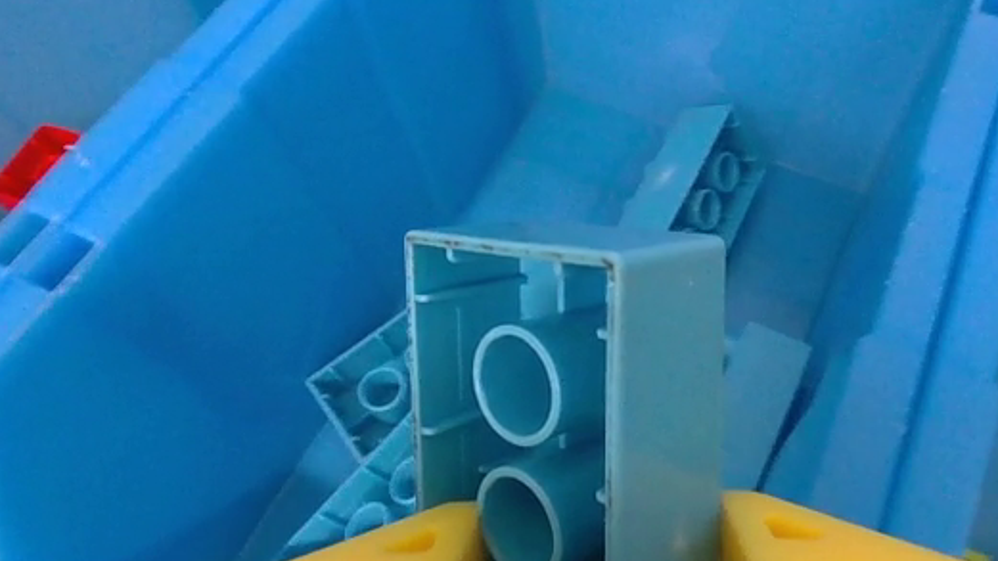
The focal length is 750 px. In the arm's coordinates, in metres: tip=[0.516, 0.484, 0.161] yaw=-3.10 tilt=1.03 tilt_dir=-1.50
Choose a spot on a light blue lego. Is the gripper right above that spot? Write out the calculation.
Light blue lego: pixel (571, 416)
Spot straight below the gripper: (601, 532)
Gap right in the picture ~ -0.002 m
Gap up in the picture ~ 0.007 m
Picture right, in the arm's axes = (cos(yaw), sin(yaw)) = (cos(-3.10), sin(-3.10)) = (-0.999, -0.042)
Picture up, in the arm's axes = (-sin(yaw), cos(yaw)) = (0.042, -0.999)
Move = gap right * picture right + gap up * picture up = -0.002 * (-0.999, -0.042) + 0.007 * (0.042, -0.999) = (0.002, -0.007) m
New position = tip + move = (0.516, 0.484) + (0.002, -0.007) = (0.518, 0.477) m
Length of the move = sqrt(0.002**2 + (-0.007)**2) = 0.007 m
Lined up (within 0.02 m)? 0.007 < 0.02, so yes
